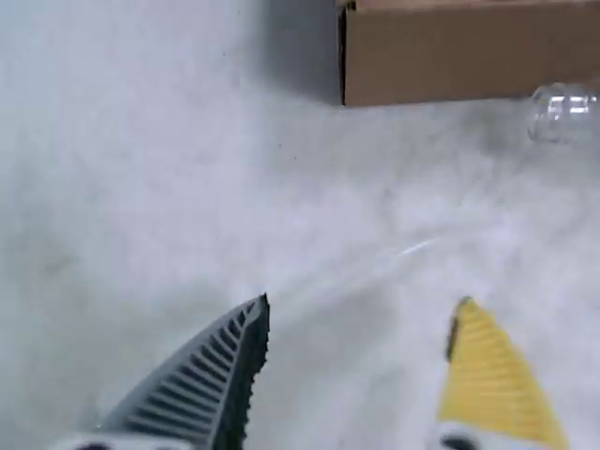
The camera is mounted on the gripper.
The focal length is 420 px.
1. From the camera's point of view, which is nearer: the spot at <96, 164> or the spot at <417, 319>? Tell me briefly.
The spot at <417, 319> sits closer.
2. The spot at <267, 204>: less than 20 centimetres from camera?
yes
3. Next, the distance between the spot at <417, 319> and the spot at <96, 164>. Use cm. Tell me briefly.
~13.6 centimetres
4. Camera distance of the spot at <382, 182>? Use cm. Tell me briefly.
Estimated at 15.4 centimetres.
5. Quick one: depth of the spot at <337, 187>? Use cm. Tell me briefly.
15.6 centimetres.
